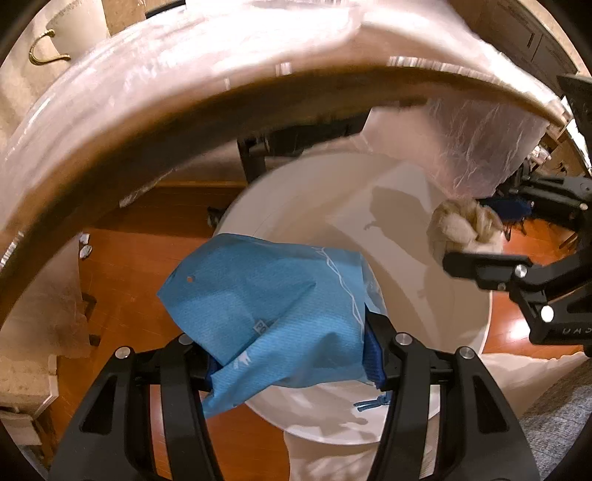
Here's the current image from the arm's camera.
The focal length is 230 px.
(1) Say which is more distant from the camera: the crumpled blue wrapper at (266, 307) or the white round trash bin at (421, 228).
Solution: The white round trash bin
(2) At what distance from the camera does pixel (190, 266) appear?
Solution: 3.3 in
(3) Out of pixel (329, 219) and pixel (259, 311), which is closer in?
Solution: Pixel (259, 311)
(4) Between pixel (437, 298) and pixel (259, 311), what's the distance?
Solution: 7.9 in
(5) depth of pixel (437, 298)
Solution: 7.6 in
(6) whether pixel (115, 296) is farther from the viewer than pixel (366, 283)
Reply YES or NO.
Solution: YES
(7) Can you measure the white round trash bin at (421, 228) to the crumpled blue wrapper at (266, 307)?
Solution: 7.8 in
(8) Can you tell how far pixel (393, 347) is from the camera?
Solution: 2.7 in
